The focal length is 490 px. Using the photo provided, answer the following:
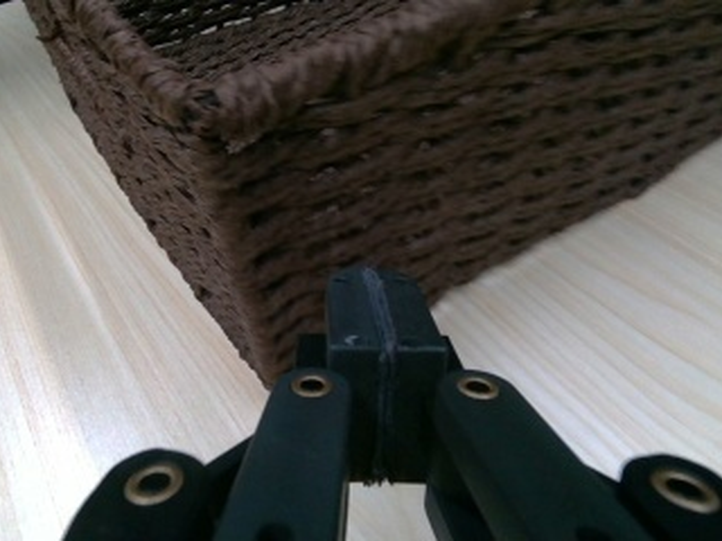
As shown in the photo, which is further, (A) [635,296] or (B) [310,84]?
(A) [635,296]

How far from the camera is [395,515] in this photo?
155 millimetres

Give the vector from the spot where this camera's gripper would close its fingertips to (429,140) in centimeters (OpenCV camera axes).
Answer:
(2.0, -4.2, 2.2)

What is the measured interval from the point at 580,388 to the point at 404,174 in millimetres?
106

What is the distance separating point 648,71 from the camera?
0.179m

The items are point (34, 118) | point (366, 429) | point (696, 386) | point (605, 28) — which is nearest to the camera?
point (366, 429)

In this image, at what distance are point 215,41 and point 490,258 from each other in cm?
24.0

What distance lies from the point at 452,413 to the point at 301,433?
0.021 metres

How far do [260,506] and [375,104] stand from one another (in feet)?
0.295

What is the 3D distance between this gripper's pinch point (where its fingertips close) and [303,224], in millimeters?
27

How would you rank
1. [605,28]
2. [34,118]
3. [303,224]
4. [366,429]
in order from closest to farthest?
[366,429]
[303,224]
[605,28]
[34,118]

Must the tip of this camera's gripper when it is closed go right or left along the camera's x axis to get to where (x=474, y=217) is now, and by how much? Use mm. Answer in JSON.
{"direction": "right", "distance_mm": 41}

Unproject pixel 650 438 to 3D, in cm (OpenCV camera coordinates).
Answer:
(9.7, 5.6, 17.3)

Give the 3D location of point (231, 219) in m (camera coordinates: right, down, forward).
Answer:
(-0.030, -0.012, 0.111)

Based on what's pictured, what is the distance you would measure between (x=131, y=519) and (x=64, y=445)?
0.476 feet

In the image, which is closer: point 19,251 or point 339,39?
point 339,39

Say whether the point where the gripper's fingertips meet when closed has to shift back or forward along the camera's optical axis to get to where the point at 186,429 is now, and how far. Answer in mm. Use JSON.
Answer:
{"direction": "forward", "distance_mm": 57}

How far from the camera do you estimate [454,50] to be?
116 millimetres

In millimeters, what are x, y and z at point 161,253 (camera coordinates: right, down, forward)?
(-92, -8, 219)

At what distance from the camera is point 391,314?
0.087 meters

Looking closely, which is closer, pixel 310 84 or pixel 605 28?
pixel 310 84

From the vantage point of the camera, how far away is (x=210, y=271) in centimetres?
15.5

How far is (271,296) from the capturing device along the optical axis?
0.446 feet

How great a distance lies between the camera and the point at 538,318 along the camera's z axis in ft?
0.659

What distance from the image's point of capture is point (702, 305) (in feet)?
0.676

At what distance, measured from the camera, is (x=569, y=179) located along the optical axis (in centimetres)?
19.6

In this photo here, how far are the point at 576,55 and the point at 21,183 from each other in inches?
10.51
